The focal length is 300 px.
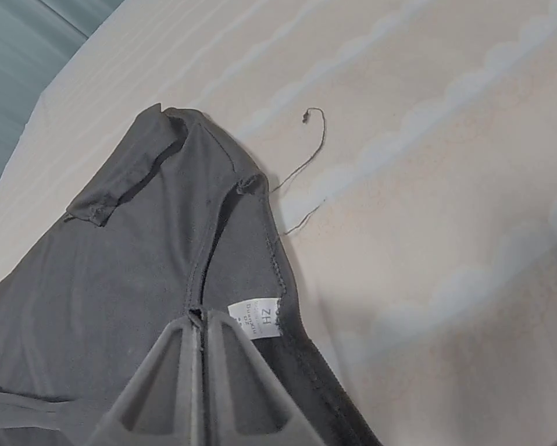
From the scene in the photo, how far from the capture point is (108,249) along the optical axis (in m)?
0.236

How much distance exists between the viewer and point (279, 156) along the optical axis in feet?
0.609

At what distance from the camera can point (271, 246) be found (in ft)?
0.527

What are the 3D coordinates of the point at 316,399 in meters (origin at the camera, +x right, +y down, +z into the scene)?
(0.019, 0.074, 0.125)

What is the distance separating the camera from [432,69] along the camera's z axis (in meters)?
0.152

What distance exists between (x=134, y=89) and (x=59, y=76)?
3.366 ft

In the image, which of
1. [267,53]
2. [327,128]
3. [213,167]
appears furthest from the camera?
[267,53]

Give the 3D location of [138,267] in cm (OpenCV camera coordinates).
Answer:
(-10.2, 3.6, 20.9)

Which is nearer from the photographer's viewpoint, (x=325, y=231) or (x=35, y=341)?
(x=325, y=231)

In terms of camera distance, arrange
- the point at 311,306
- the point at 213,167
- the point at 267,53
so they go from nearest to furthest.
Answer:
the point at 311,306 < the point at 213,167 < the point at 267,53

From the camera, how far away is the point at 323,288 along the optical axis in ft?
0.477

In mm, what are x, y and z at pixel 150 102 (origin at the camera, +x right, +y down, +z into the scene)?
(-147, -141, 312)

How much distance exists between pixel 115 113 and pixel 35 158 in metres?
0.389

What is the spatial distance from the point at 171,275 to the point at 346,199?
4.63 inches

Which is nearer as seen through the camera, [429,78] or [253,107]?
[429,78]

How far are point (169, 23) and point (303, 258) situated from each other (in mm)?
461

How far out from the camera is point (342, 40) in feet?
0.629

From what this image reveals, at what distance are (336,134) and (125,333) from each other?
0.189m

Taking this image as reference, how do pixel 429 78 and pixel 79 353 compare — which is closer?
pixel 429 78

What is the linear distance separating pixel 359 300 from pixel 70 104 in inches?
29.16

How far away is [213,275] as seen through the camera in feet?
0.572

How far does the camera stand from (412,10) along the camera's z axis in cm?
16.9

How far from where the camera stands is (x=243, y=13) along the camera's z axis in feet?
0.916
